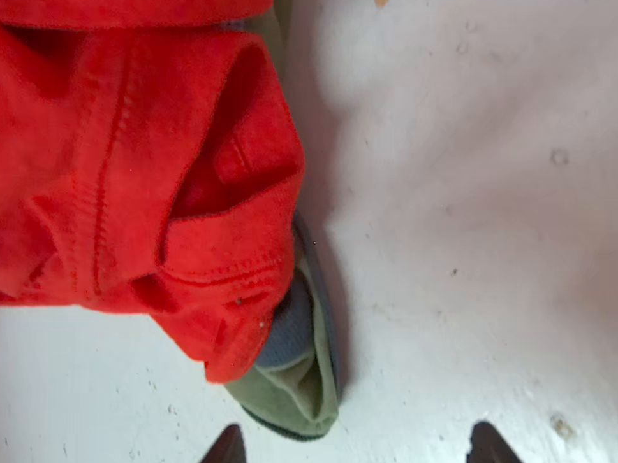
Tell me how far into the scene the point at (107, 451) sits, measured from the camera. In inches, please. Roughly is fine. 12 in.
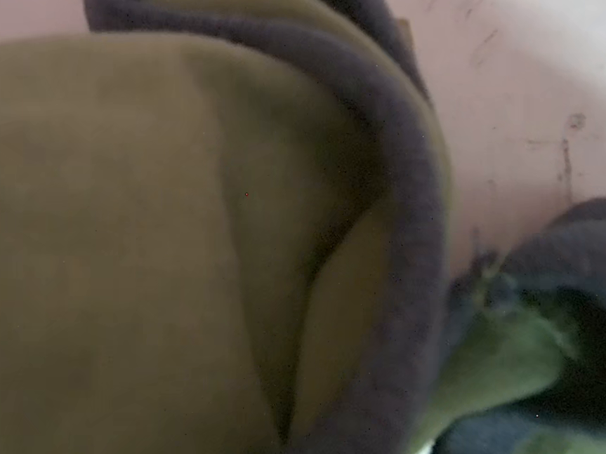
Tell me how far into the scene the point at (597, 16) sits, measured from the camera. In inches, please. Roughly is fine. 4 in.
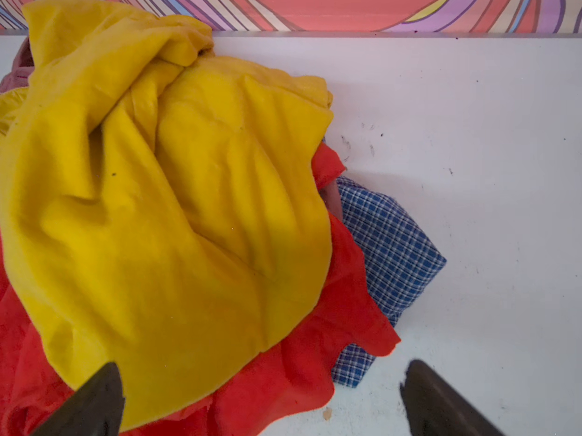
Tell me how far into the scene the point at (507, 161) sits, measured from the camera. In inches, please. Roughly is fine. 13 in.
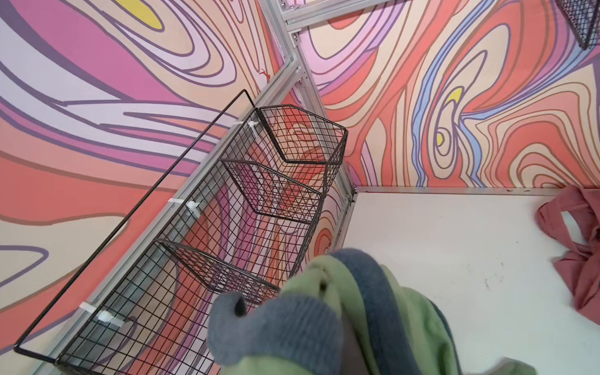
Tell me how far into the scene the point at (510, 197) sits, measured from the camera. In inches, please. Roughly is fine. 22 in.
